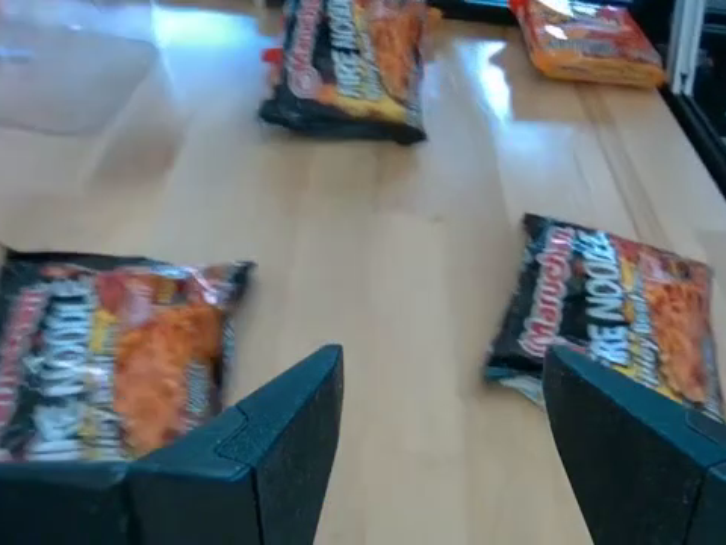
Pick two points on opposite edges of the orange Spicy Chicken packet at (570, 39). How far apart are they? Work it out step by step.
Real span ≈ 12.6 cm
Opposite edges: (523, 35), (654, 48)
Apparent span = √((654 - 523)² + (48 - 35)²) = 132 px
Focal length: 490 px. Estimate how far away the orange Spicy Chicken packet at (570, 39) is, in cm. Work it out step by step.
Distance from the camera = focal length × real span / apparent span = 490 × 12.6 / 132 = 46.8 cm
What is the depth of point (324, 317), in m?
0.275
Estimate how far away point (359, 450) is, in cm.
23.0
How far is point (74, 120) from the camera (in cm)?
35.7
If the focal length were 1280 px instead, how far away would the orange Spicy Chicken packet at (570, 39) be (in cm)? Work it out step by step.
Distance from the camera = focal length × real span / apparent span = 1280 × 12.6 / 132 = 122.2 cm
